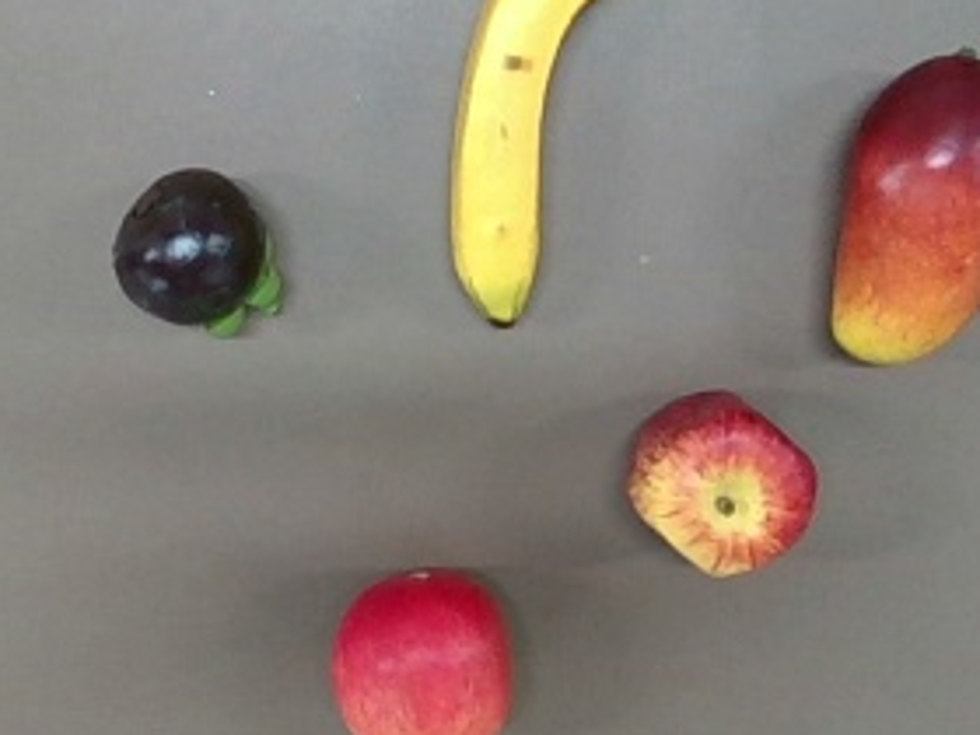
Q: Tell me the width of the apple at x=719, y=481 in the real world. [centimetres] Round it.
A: 7 centimetres
